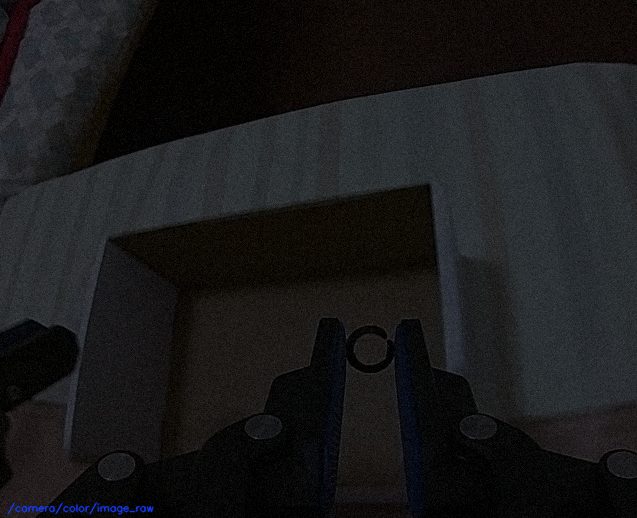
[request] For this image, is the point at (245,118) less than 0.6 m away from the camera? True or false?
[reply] False.
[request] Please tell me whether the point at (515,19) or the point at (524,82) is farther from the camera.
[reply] The point at (515,19).
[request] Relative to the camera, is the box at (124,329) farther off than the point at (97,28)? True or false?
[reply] False.
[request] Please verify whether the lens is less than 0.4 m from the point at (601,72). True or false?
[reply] True.
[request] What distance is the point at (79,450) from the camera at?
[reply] 0.202 m.
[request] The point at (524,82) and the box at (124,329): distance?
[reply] 0.288 m.
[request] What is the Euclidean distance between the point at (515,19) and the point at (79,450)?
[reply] 1.071 m.
